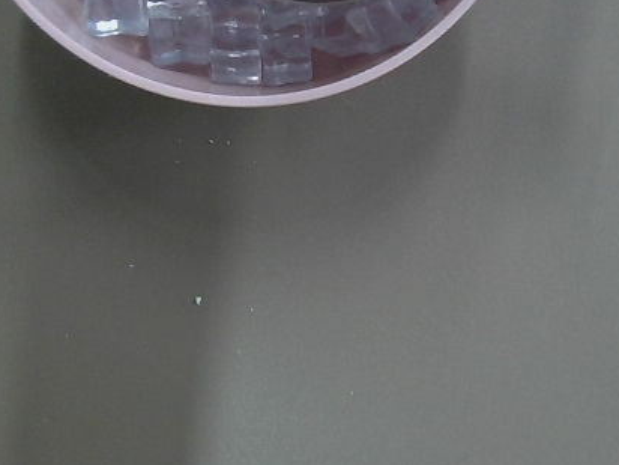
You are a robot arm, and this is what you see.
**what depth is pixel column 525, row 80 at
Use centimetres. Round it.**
32 centimetres

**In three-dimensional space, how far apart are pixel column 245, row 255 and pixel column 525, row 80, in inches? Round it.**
6 inches

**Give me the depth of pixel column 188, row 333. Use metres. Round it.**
0.33 metres

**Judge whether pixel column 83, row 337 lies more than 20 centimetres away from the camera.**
Yes

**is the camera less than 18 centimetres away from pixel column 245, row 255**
No

